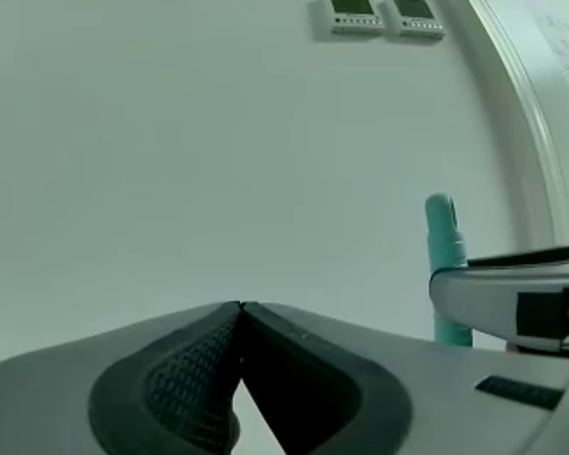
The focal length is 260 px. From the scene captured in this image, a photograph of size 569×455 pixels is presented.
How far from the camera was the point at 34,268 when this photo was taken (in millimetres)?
272

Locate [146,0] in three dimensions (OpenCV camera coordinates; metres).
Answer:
(-0.240, -0.407, 0.325)

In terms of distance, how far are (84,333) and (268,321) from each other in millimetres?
316

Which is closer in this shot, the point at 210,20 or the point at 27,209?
the point at 27,209

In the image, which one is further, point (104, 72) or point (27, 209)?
point (104, 72)

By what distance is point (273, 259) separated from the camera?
29.9 centimetres

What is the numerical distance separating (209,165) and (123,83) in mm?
200

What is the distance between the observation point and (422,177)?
1.063 feet

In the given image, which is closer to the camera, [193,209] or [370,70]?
[193,209]

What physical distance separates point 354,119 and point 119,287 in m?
0.362

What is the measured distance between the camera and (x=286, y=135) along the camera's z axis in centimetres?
31.5

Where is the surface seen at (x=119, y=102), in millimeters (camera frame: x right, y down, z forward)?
(-234, -175, 303)

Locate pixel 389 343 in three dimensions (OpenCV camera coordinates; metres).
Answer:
(0.033, 0.036, 0.080)

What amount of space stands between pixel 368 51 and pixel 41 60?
0.587 metres

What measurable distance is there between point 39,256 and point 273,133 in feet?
1.193

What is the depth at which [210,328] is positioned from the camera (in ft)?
0.287

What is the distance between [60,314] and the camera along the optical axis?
27.1cm

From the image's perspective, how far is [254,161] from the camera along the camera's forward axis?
0.308 m

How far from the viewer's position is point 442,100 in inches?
13.42

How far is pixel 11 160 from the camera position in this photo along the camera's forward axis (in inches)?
11.04

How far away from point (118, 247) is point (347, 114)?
0.338 meters
